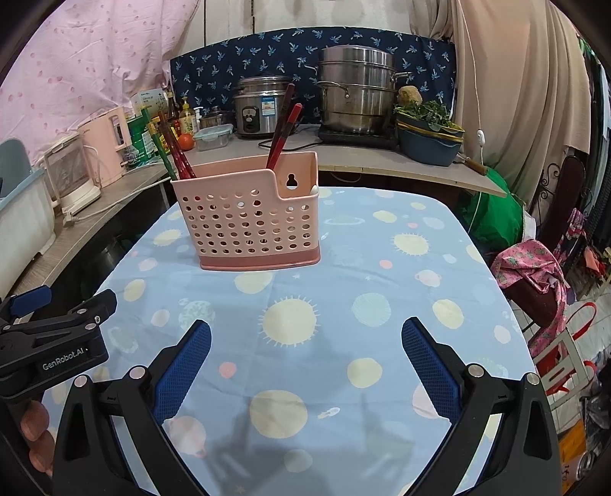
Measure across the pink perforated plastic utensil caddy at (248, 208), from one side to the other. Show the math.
Actual span ≈ 16.0 cm
Edge pixels: (243, 157), (255, 270)
Apparent span = √((255 - 243)² + (270 - 157)²) = 114 px
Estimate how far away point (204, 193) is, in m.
0.260
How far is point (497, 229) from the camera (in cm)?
67.3
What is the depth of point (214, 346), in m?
0.240
